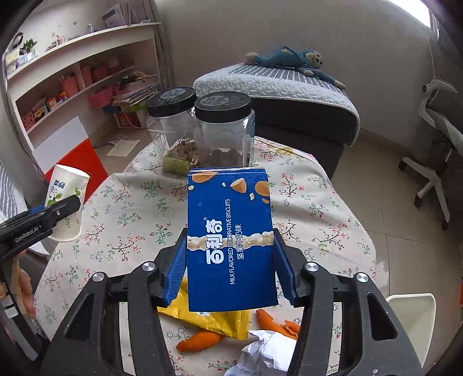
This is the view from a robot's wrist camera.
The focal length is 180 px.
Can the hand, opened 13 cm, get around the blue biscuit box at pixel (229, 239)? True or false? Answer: true
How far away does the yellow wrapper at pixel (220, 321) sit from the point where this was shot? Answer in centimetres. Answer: 16.9 cm from the camera.
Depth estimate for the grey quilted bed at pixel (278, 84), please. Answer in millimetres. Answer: 462 mm.
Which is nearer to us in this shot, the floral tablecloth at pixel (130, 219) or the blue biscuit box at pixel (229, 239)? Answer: The blue biscuit box is closer to the camera.
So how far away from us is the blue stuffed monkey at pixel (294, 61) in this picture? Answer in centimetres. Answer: Maybe 60.6 cm.
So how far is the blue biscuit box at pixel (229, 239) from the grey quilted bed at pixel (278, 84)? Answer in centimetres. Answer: Best guess: 51.7 cm.
